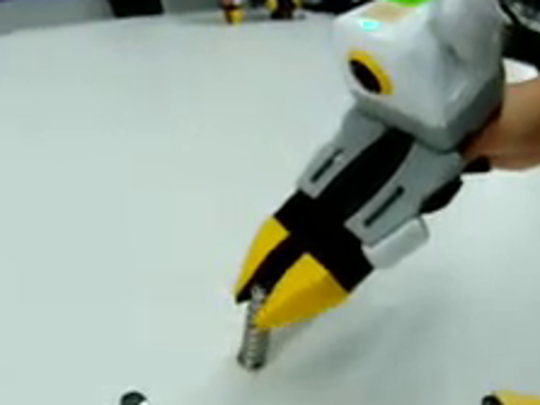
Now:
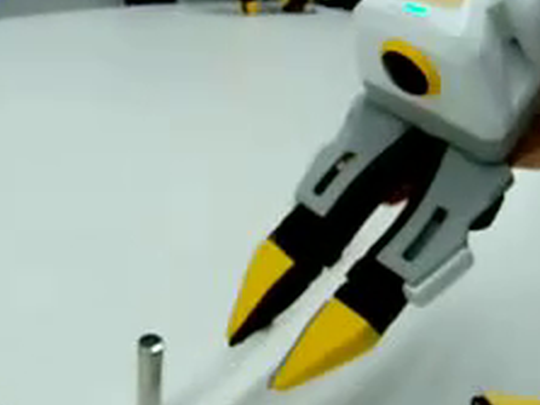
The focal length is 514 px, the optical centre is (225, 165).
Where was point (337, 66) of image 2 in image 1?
[325, 73]
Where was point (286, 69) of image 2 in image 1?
[276, 79]
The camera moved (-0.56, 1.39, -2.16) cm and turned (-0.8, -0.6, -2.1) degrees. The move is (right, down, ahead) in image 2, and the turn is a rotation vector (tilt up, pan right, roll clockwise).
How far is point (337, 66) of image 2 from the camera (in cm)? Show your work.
In image 1: (325, 73)
Lens distortion: small
With the camera's turn undone = (325, 73) rotated by (0.8, 0.6, 2.1) degrees = (334, 69)
Shift in x = 334 - 337 = -3 px, too small to triangulate
Estimated depth ~ 96.5 cm
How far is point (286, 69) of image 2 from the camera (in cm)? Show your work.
In image 1: (276, 79)
Lens distortion: small
With the camera's turn undone = (276, 79) rotated by (0.8, 0.6, 2.1) degrees = (285, 74)
Shift in y = 74 - 69 = 5 px, too small to triangulate
Estimated depth ~ 88.8 cm
